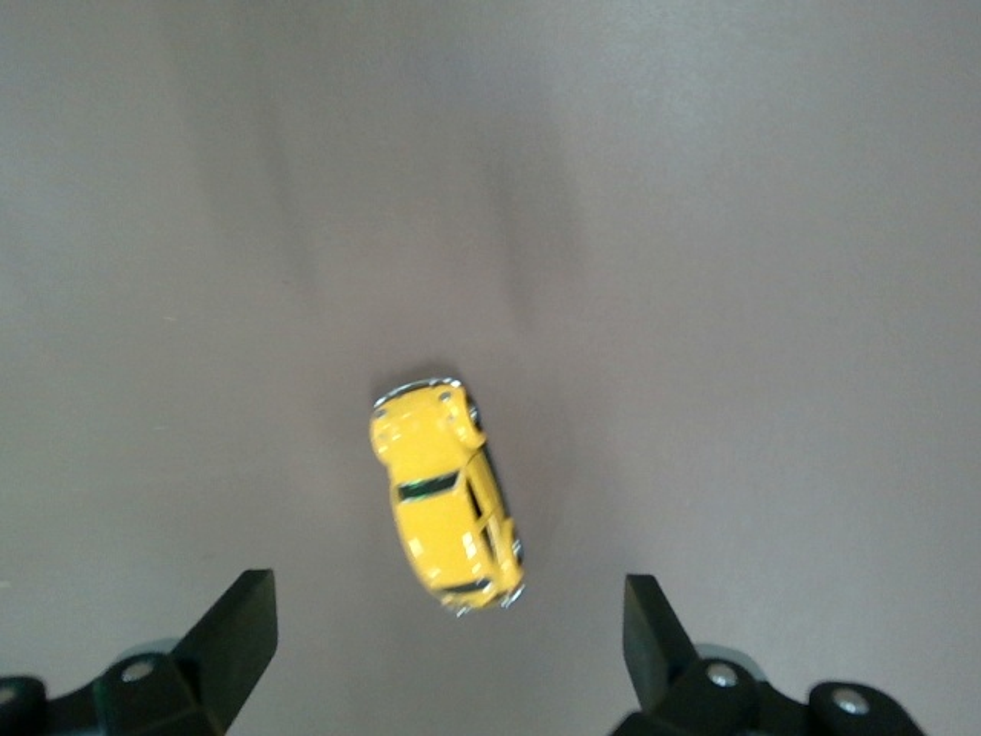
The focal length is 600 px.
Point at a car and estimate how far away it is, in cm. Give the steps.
Pixel: (445, 496)
Endpoints: (395, 514), (497, 481)
Size in the image = √((497 - 395)² + (514 - 481)²) = 107 px
Actual size ≈ 4.8 cm
Depth = focal length × actual size / size in the image = 600 × 4.8 / 107 = 26.9 cm
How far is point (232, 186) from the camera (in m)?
0.269
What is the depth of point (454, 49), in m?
0.244
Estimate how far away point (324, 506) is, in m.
0.296
